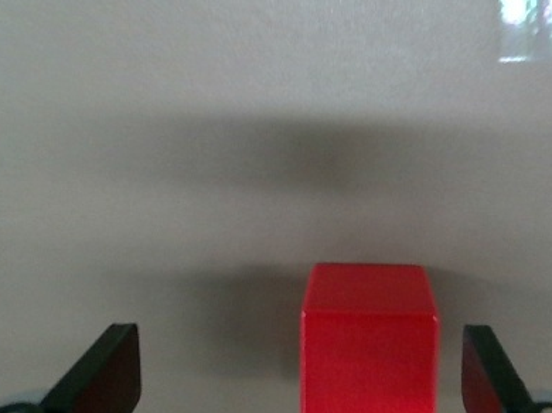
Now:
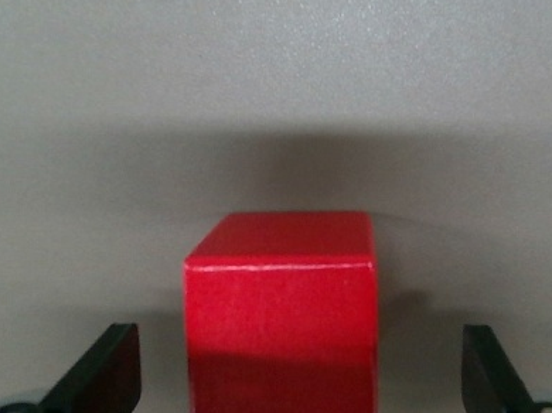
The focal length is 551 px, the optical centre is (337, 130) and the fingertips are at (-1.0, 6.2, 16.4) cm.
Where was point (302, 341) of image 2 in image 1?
[384, 370]
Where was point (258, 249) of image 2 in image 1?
[353, 298]
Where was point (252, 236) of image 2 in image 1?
[344, 289]
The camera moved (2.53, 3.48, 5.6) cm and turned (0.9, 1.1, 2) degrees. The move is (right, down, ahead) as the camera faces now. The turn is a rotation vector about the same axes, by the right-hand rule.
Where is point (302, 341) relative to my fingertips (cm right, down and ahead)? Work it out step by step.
Same point in image 1: (384, 370)
Lens distortion: small
Corrected for the turn = (384, 370) rotated by (-0.9, -1.1, -2) degrees = (382, 378)
Disparity in x = 382 - 302 = 80 px
Pixels from centre = 382 - 337 = 45 px
Depth = (focal length * move right - pixels from centre * move ahead) / disparity = (551 * 2.53 - 45 * 5.6) / 80 = (1394.03 - 252) / 80 = 1142.03 / 80 = 14.3 cm
Right of the camera = (x - centre x) * depth / focal length = (302 - 337) * 14.3 / 551 = -0.9 cm
Down from the camera = (y - centre y) * depth / focal length = (341 - 130) * 14.3 / 551 = 5.5 cm
Offset = (right, down, depth) - fingertips = (-0.9, 5.5, 14.3) - (-1.0, 6.2, 16.4) = (0.1, -0.7, -2.1) cm
Between the fingers? yes
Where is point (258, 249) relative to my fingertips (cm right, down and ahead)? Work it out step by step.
Same point in image 1: (353, 298)
Lens distortion: small
Corrected for the turn = (353, 298) rotated by (-0.9, -1.1, -2) degrees = (349, 307)
Disparity in x = 349 - 258 = 91 px
Pixels from centre = 349 - 337 = 12 px
Depth = (focal length * move right - pixels from centre * move ahead) / disparity = (551 * 2.53 - 12 * 5.6) / 91 = (1394.03 - 67.2) / 91 = 1326.83 / 91 = 14.6 cm
Right of the camera = (x - centre x) * depth / focal length = (258 - 337) * 14.6 / 551 = -2.1 cm
Down from the camera = (y - centre y) * depth / focal length = (249 - 130) * 14.6 / 551 = 3.2 cm
Offset = (right, down, depth) - fingertips = (-2.1, 3.2, 14.6) - (-1.0, 6.2, 16.4) = (-1.1, -3.0, -1.8) cm
Between the fingers? no
